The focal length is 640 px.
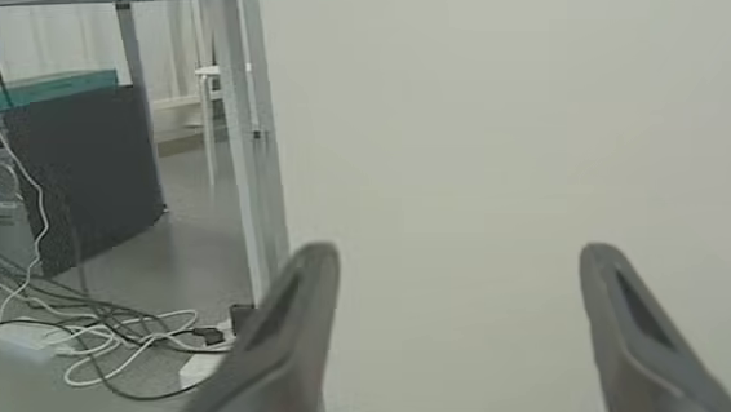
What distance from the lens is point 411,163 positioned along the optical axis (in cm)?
75.7

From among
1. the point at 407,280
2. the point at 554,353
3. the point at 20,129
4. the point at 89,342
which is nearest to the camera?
the point at 554,353

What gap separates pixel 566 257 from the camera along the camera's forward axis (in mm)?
672

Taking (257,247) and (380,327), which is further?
(257,247)

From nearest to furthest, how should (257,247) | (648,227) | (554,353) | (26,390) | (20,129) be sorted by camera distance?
1. (648,227)
2. (554,353)
3. (257,247)
4. (26,390)
5. (20,129)

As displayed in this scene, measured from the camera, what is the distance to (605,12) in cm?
58.1

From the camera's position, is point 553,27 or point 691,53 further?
point 553,27

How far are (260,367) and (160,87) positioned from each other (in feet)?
12.37

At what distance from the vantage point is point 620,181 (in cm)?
61.6

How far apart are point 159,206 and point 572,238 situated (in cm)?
186.9

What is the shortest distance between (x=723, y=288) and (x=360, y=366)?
506 mm

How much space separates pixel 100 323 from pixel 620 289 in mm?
1605

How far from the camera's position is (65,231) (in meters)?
1.91

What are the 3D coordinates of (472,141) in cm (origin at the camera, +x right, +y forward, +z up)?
(12.0, 70.2, 7.2)

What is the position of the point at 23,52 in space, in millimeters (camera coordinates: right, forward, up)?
(-1436, 2976, 654)

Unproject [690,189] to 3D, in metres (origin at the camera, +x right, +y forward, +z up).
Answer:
(0.319, 0.577, 0.016)

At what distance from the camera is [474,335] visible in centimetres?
77.6

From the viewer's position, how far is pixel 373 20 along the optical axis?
0.73m

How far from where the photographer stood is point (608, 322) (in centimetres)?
8.2

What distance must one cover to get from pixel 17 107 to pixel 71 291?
48.9 cm

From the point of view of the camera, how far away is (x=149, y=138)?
87.40 inches

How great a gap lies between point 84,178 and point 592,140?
5.566 ft

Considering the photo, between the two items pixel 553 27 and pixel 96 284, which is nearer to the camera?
pixel 553 27
